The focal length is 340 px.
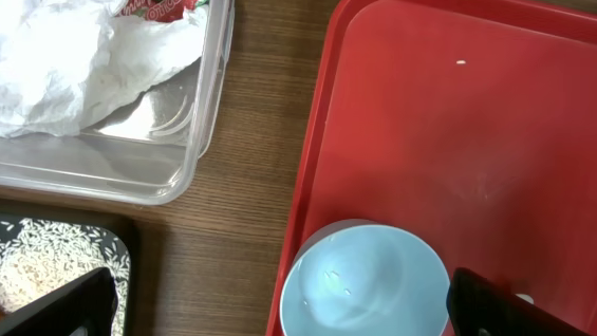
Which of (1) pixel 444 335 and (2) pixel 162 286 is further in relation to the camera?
(1) pixel 444 335

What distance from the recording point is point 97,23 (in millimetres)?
169

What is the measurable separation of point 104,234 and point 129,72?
126 millimetres

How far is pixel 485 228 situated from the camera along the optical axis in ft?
0.941

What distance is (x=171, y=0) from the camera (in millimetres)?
218

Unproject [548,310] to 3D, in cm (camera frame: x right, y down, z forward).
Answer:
(21.9, 12.5, 30.8)

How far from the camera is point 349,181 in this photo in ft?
0.877

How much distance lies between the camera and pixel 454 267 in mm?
291

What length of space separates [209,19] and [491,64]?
0.712 feet

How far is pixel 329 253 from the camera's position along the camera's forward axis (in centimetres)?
27.4

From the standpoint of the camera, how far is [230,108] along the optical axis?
251mm

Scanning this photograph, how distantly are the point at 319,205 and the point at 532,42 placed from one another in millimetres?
200

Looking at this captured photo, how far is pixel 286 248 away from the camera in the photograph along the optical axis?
0.261 m

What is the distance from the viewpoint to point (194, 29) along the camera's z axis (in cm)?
21.3

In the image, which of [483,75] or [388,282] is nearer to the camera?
[483,75]

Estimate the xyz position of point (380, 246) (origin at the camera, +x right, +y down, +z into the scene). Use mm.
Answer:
(65, 63, 277)

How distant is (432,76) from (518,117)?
0.078 metres

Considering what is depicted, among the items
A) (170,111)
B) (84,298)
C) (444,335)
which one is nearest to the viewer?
(84,298)

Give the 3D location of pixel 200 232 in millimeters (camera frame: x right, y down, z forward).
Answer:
(-77, 51, 267)

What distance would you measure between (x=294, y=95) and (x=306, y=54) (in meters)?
0.031

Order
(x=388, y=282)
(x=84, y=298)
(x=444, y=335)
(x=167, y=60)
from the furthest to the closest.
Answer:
(x=444, y=335), (x=388, y=282), (x=167, y=60), (x=84, y=298)

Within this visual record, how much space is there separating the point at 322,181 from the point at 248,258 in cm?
8.6
